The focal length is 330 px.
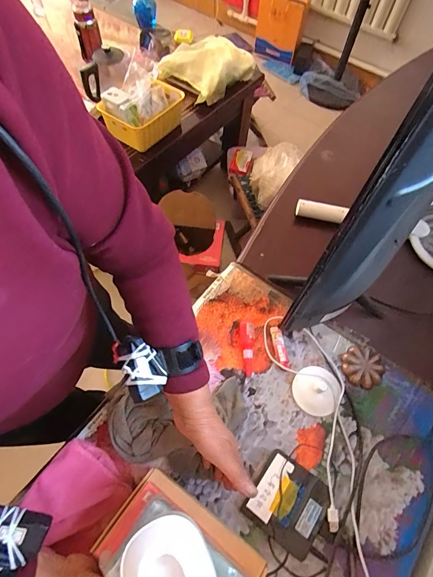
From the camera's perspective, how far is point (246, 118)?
1533mm

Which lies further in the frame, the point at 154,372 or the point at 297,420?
the point at 297,420

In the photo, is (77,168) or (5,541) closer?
(77,168)

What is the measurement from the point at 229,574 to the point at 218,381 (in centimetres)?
28.4

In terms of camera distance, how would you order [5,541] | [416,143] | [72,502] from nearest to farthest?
[416,143] → [5,541] → [72,502]

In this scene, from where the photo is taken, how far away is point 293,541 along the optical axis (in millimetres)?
463

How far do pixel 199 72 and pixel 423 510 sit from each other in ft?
4.943

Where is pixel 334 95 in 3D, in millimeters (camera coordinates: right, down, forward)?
(762, -1250, 2161)

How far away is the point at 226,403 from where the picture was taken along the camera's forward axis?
21.77 inches

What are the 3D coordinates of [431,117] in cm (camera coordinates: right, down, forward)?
(14.4, -11.5, 22.4)

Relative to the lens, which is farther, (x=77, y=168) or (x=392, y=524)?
(x=392, y=524)

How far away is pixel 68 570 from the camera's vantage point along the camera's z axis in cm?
35.9

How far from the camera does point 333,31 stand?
7.147ft

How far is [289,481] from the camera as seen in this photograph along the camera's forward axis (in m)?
0.492

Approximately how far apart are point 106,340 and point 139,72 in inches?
35.47

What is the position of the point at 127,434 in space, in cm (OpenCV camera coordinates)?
(-12.6, 20.6, 47.2)

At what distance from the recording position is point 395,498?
19.82 inches

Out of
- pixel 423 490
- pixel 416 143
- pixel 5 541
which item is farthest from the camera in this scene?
pixel 423 490

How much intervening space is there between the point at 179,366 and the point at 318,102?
95.90 inches

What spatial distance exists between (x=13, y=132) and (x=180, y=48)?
157.6 centimetres

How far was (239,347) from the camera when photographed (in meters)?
0.601

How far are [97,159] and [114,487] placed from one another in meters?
0.445

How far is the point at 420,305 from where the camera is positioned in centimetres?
66.7
